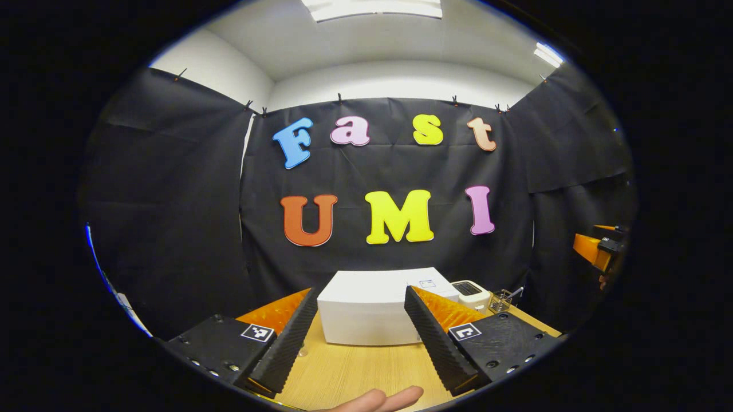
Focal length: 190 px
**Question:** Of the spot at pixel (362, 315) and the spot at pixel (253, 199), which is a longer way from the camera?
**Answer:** The spot at pixel (253, 199)

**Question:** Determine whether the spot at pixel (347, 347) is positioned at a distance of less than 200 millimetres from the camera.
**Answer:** No

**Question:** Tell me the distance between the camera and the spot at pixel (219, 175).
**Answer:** 690 millimetres

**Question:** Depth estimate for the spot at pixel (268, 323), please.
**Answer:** 80 millimetres

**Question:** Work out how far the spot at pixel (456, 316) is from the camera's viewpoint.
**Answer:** 88 millimetres

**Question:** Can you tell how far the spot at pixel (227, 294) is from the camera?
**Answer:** 636 millimetres

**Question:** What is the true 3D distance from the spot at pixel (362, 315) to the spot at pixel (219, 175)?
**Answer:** 922 millimetres

